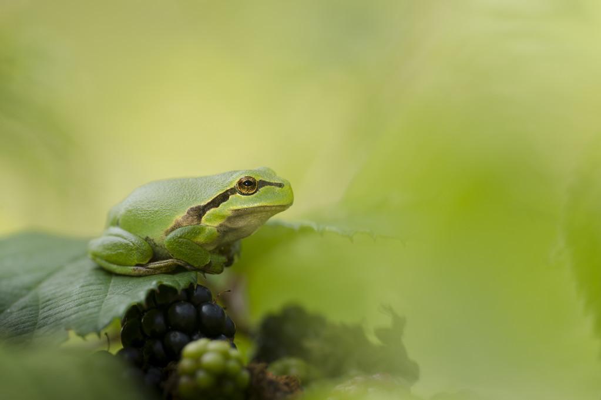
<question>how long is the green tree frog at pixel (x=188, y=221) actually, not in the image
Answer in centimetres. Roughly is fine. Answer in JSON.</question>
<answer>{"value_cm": 4}</answer>
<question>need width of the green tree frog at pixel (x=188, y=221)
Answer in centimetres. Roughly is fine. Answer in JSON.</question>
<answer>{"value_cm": 2}</answer>
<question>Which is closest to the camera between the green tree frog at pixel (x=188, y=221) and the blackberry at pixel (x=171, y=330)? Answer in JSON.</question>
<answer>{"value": "blackberry"}</answer>
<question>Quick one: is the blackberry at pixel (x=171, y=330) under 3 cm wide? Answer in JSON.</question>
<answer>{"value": true}</answer>
